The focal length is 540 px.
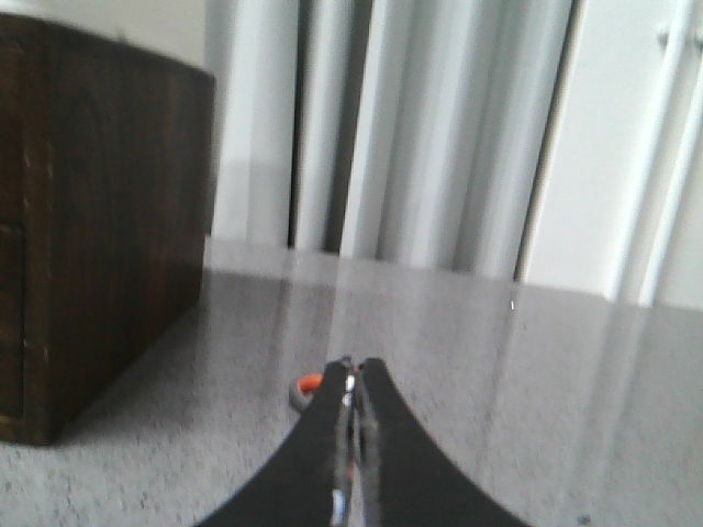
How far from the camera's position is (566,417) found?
1.316 ft

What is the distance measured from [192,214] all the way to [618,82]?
60.8 cm

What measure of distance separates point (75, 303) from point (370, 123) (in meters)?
0.535

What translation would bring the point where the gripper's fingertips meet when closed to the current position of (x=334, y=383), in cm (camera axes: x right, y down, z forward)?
(-0.5, -0.7, -1.8)

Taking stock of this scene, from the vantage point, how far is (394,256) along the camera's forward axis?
2.679 ft

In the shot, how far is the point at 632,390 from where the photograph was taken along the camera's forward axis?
46.8 cm

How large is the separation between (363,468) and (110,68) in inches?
10.66

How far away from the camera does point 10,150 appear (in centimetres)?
24.6

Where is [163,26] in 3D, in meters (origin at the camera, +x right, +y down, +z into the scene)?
(-0.261, -0.305, 0.734)

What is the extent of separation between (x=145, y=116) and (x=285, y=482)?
0.317 m

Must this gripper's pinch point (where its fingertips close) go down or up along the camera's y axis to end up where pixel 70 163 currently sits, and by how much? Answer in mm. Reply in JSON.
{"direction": "up", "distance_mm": 75}

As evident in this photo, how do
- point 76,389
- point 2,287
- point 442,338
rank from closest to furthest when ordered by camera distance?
point 2,287 < point 76,389 < point 442,338

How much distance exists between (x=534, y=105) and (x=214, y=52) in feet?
1.467

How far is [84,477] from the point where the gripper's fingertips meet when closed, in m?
0.219

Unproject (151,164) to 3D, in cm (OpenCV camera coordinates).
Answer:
(-13.6, -5.8, 35.8)

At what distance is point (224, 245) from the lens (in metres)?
0.749

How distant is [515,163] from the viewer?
29.98 inches

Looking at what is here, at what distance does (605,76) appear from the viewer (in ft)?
2.436

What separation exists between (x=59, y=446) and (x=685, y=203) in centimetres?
81.5

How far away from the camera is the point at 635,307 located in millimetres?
730

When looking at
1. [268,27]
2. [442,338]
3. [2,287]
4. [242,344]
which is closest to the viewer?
[2,287]

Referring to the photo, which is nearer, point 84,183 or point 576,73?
point 84,183

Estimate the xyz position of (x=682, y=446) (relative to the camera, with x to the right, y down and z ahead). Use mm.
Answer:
(231, 137, 383)

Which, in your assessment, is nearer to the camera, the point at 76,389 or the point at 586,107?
the point at 76,389

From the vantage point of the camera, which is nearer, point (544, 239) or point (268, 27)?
point (268, 27)

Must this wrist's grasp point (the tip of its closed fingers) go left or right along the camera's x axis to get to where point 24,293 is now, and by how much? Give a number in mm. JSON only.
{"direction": "left", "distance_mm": 161}

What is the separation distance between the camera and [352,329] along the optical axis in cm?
51.1
